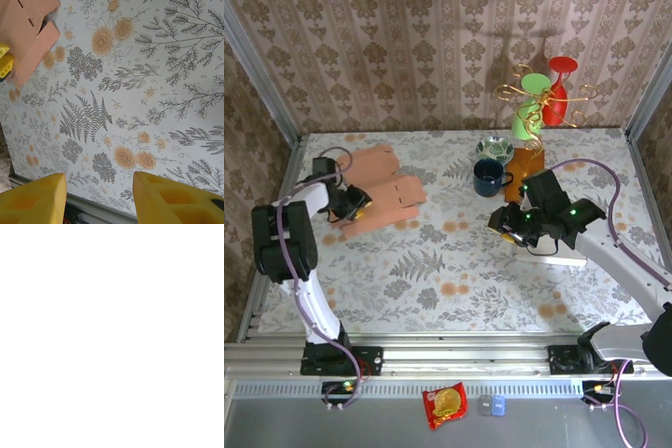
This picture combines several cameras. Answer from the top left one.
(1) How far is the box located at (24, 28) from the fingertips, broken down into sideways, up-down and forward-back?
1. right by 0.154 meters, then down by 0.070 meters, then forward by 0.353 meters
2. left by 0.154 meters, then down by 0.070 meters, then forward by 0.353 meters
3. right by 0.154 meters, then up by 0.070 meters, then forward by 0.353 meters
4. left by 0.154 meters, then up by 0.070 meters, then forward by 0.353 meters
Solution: 4
